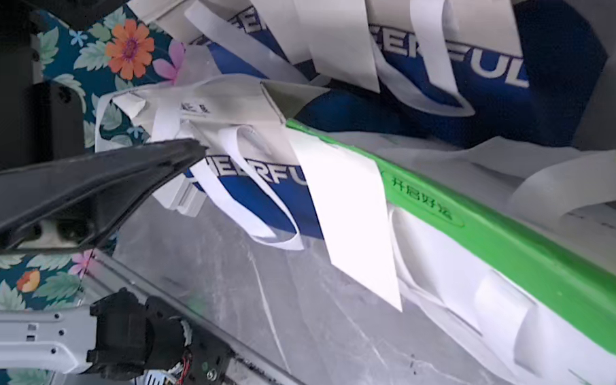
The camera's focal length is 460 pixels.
The segment joining the takeout receipt seen at (354, 208) and pixel (51, 314) has a length of 43.8cm.
From the look of it, the blue bags seen at (509, 53) are 28.7cm from the camera.
The estimated depth of the takeout receipt seen at (354, 208) from the camera is 28.3cm.
The vector from the blue bags seen at (509, 53) to pixel (424, 51) has a length of 5.5cm.
Comparing how far pixel (296, 286) and pixel (17, 114) are from the camera, the farther is pixel (296, 286).
The distance separating pixel (323, 135) and pixel (391, 237) is roughly 6.8cm.
Comparing pixel (51, 314) and pixel (391, 237), the more distant object is pixel (51, 314).
The Euclidean distance from pixel (296, 286) to pixel (17, 114) measures 42.4cm.
